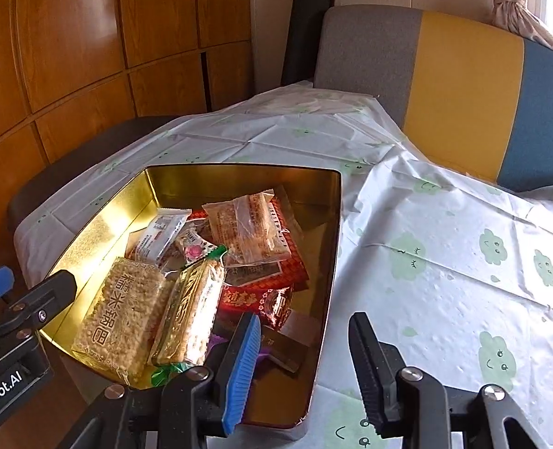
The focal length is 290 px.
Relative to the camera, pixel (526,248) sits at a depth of 0.274 m.
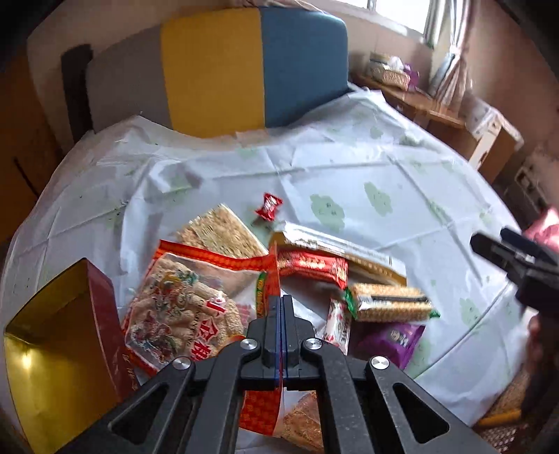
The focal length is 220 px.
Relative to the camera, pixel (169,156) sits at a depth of 0.415 m.
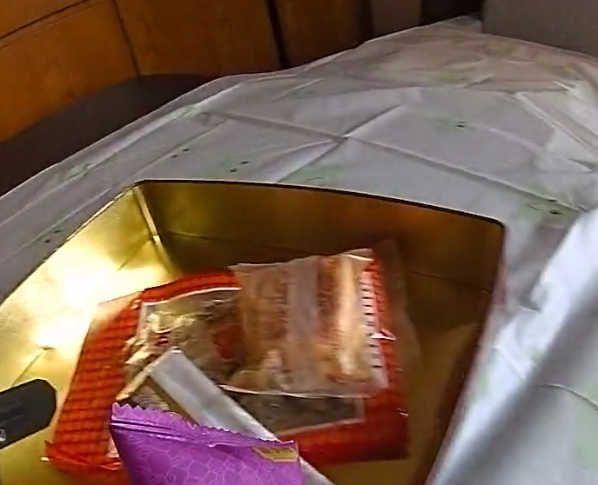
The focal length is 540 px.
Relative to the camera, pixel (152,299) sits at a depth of 0.343 m.
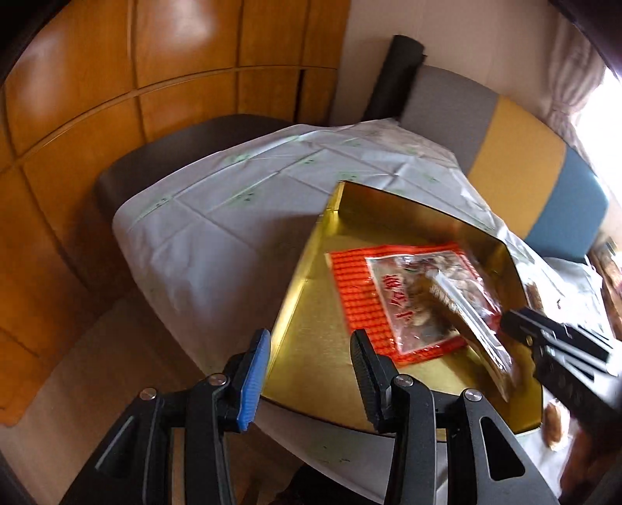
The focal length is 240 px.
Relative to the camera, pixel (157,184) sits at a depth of 0.344 m.
